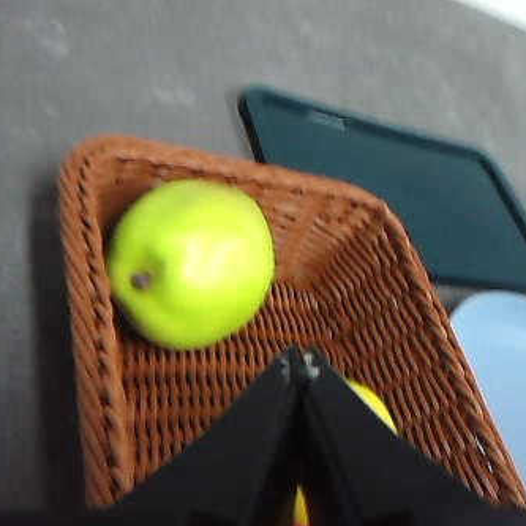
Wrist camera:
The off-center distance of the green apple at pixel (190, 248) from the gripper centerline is 4 centimeters left.
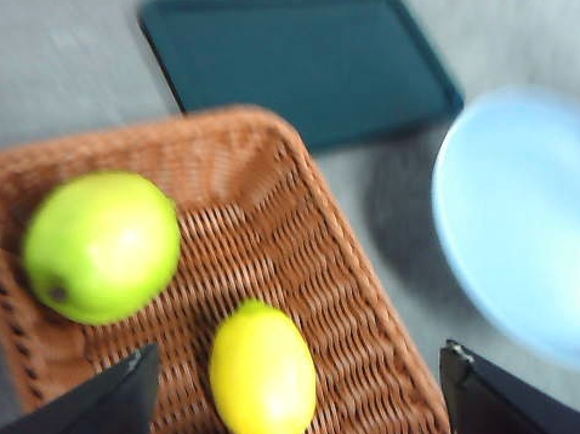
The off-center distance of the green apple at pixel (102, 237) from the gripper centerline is 10 centimeters left.
